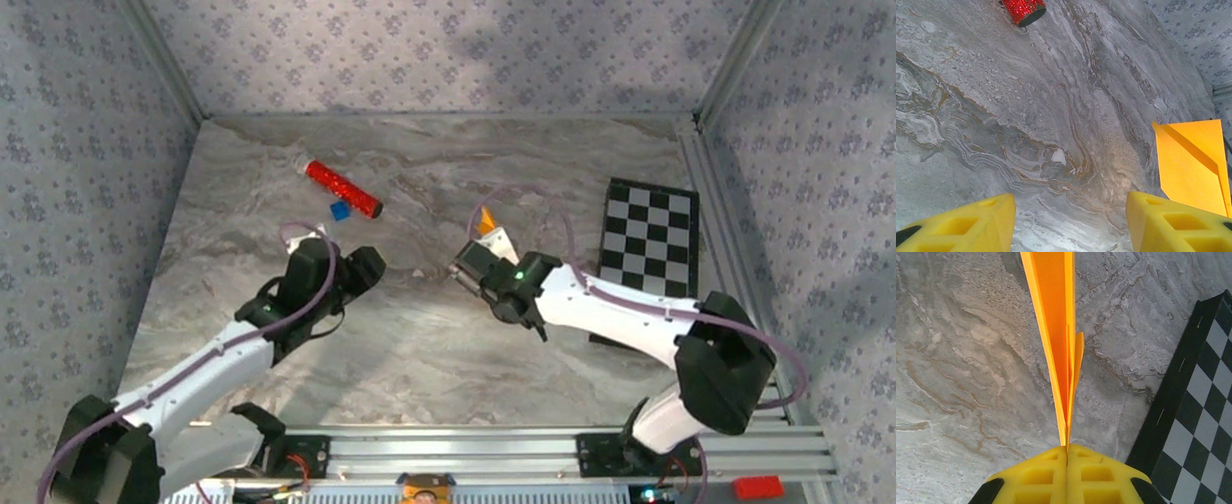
Tell me whether the jaws would still fall short of the red cylinder at pixel (1023, 9) once pushed 7 cm along their axis. Return a boolean.
true
Please report the left/right offset of the red cylinder at pixel (1023, 9) from the gripper.
left by 4.8 cm
